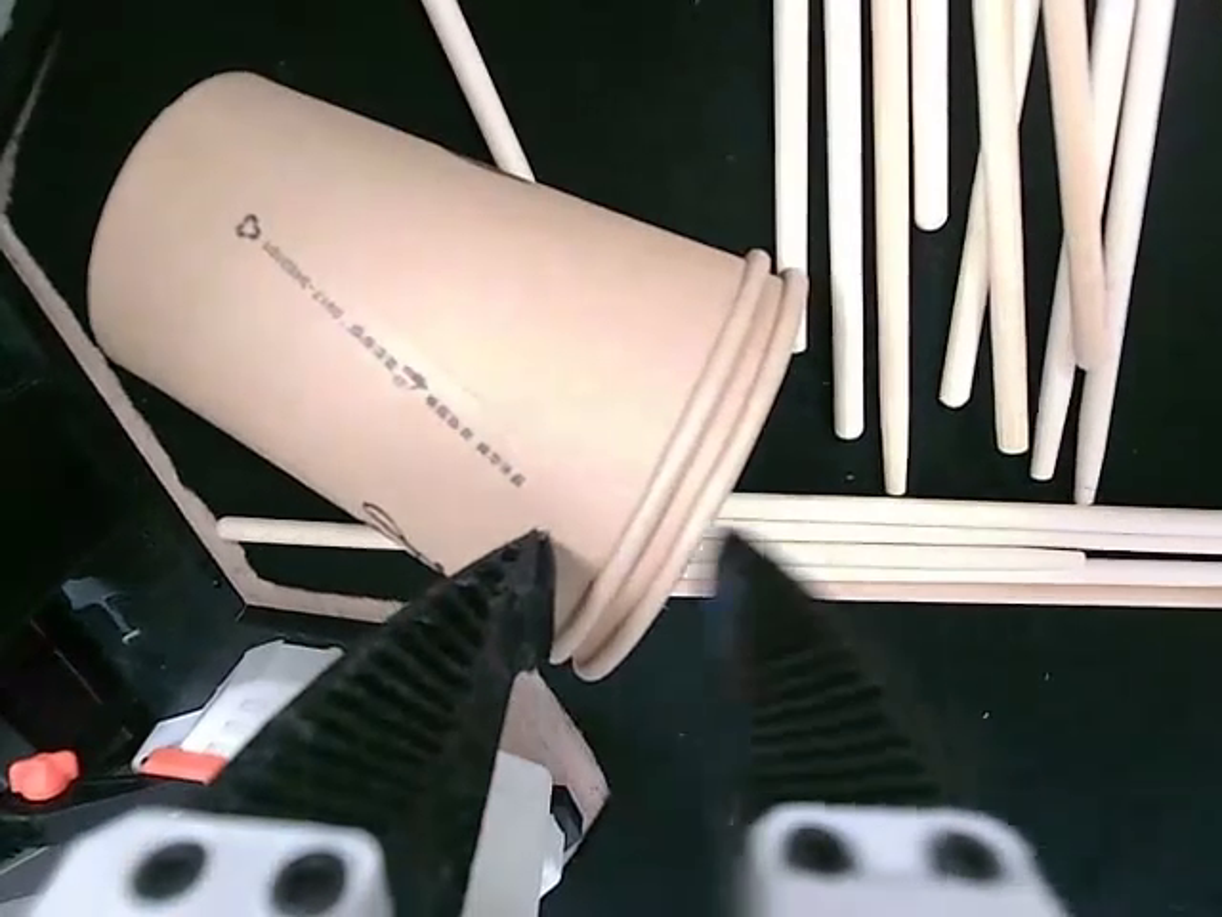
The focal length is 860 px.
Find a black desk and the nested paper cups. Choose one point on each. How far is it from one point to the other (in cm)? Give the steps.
Black desk: at (631, 79), depth ~ 15.2 cm
Nested paper cups: at (422, 344), depth ~ 13.2 cm
Gap in the image plane ~ 5.8 cm
Depth gap = 15.2 - 13.2 = 2.0 cm
Distance = sqrt(gap in the image plane**2 + depth gap**2) = sqrt(5.8**2 + 2.0**2) = 6.1 cm
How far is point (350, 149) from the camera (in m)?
0.141
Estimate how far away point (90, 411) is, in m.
0.188
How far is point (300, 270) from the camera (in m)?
0.134
